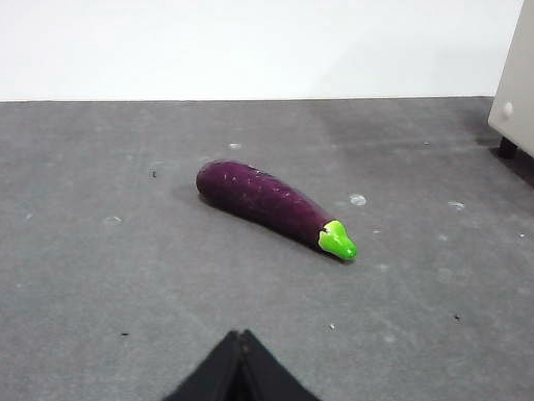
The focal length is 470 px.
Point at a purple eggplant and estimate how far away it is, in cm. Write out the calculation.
Position in the image: (274, 205)
Edges: (270, 228), (289, 185)
Span in the image = sqrt((289 - 270)**2 + (228 - 185)**2) = 47 px
True span ~ 4.0 cm
Depth = focal length * true span / span in the image = 470 * 4.0 / 47 = 40.0 cm
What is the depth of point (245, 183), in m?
0.41
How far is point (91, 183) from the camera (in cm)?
48.4
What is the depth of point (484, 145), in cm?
58.3
